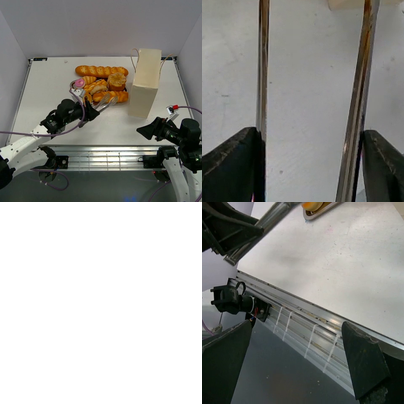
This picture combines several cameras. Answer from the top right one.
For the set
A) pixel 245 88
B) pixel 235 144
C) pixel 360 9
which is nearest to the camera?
pixel 235 144

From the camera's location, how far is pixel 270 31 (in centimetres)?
34.0

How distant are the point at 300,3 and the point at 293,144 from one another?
0.486ft

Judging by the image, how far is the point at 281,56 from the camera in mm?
342

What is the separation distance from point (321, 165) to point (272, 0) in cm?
17.4

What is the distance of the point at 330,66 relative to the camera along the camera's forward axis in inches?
14.61

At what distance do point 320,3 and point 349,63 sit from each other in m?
0.07

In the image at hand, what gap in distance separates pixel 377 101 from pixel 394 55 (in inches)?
2.77

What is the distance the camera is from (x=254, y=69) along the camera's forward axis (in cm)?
32.4

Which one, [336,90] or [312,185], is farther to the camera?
[336,90]

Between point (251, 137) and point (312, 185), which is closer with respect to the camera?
point (251, 137)

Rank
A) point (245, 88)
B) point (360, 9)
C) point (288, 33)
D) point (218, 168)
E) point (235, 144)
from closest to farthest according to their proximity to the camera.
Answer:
point (218, 168), point (235, 144), point (245, 88), point (288, 33), point (360, 9)

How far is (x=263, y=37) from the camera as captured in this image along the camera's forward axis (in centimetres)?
33.3

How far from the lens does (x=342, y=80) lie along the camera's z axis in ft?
1.24

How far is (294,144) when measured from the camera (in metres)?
0.34

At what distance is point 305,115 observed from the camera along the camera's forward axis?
346 millimetres

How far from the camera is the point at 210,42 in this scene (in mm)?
306

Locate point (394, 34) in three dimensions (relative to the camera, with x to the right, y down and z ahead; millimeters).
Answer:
(118, -86, 433)

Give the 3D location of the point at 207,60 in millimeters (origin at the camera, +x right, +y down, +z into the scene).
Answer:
(-83, -35, 303)

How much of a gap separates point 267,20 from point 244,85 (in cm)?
7.2

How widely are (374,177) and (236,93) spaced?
0.22 meters

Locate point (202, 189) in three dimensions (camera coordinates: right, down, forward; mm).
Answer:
(-25, 22, 85)

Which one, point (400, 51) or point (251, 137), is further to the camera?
point (400, 51)
